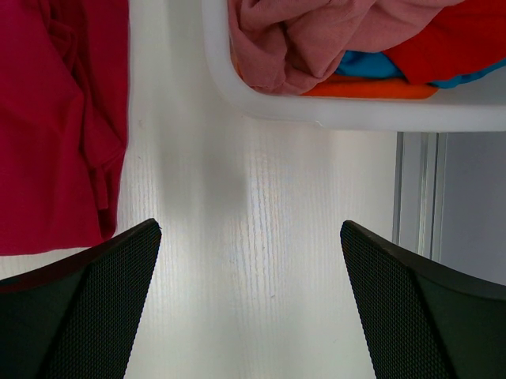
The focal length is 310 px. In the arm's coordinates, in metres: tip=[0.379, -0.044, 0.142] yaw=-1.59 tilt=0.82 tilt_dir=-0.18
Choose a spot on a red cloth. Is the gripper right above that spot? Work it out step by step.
Red cloth: at (64, 47)
Where the gripper would land: (226, 199)
Gap right in the picture ~ -0.114 m
Gap up in the picture ~ 0.109 m
Picture right, in the arm's axes = (cos(yaw), sin(yaw)) = (cos(-1.59), sin(-1.59)) = (-0.019, -1.000)
Picture up, in the arm's axes = (-sin(yaw), cos(yaw)) = (1.000, -0.019)
Move = gap right * picture right + gap up * picture up = -0.114 * (-0.019, -1.000) + 0.109 * (1.000, -0.019) = (0.111, 0.112) m
Target = tip + move = (0.379, -0.044) + (0.111, 0.112) = (0.490, 0.068) m
Length of the move = sqrt(0.111**2 + 0.112**2) = 0.158 m
Lined up (within 0.02 m)? 0.158 >= 0.02, so no
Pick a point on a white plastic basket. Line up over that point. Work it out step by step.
White plastic basket: at (473, 106)
Where the gripper would land: (226, 199)
Gap right in the picture ~ 0.148 m
Gap up in the picture ~ 0.069 m
Picture right, in the arm's axes = (cos(yaw), sin(yaw)) = (cos(-1.59), sin(-1.59)) = (-0.019, -1.000)
Picture up, in the arm's axes = (-sin(yaw), cos(yaw)) = (1.000, -0.019)
Move = gap right * picture right + gap up * picture up = 0.148 * (-0.019, -1.000) + 0.069 * (1.000, -0.019) = (0.066, -0.149) m
Target = tip + move = (0.379, -0.044) + (0.066, -0.149) = (0.445, -0.193) m
Length of the move = sqrt(0.066**2 + (-0.149)**2) = 0.163 m
Lined up before moving (within 0.02 m)? 0.163 >= 0.02, so no
